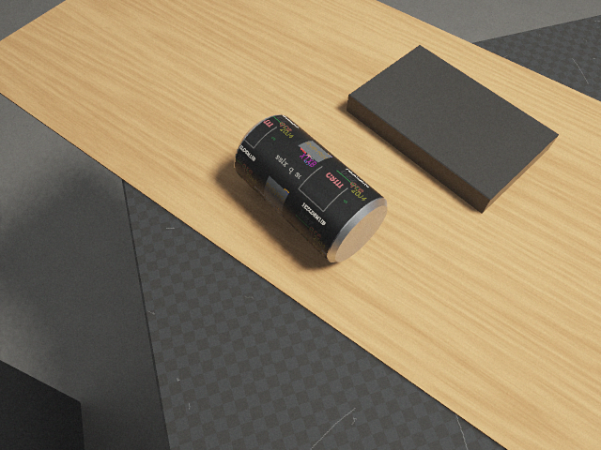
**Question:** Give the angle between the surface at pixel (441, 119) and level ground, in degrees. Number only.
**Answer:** 0

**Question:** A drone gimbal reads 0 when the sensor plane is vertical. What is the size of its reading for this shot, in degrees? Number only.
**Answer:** 59

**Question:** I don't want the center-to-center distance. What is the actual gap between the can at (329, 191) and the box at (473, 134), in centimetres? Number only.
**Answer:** 8

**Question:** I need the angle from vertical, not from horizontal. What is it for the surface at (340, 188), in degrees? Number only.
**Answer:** 90

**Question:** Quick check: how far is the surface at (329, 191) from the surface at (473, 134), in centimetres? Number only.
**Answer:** 17

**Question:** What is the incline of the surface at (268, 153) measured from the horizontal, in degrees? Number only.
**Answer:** 29

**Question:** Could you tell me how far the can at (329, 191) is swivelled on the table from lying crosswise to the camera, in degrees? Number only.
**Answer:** 48

